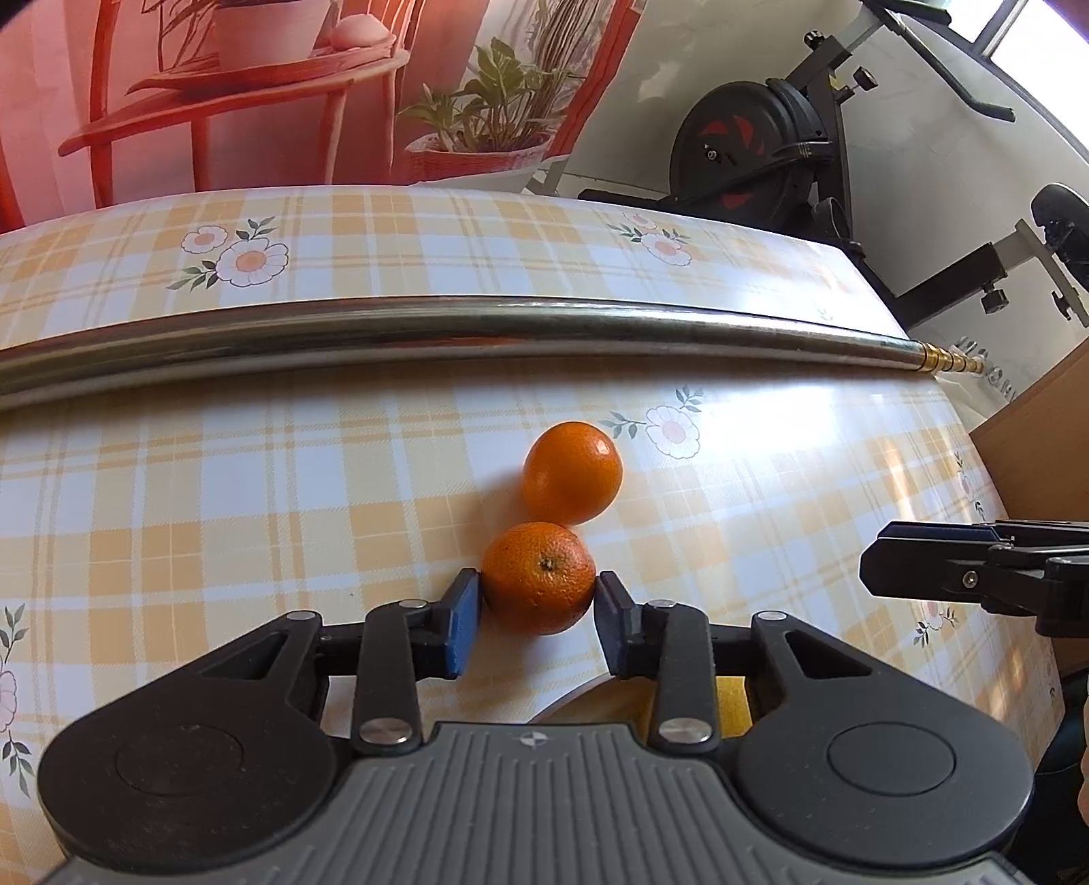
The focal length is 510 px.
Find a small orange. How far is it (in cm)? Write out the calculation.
Pixel: (538, 572)
Edges: (529, 633), (545, 522)
Apparent size = √((545 - 529)² + (633 - 522)²) = 112 px
True size ≈ 3.4 cm
Depth = focal length × true size / apparent size = 510 × 3.4 / 112 = 15.5 cm
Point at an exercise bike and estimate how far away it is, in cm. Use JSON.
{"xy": [754, 154], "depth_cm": 92.3}
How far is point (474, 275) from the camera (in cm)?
25.2
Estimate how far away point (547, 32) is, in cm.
60.6
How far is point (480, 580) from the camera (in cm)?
15.0
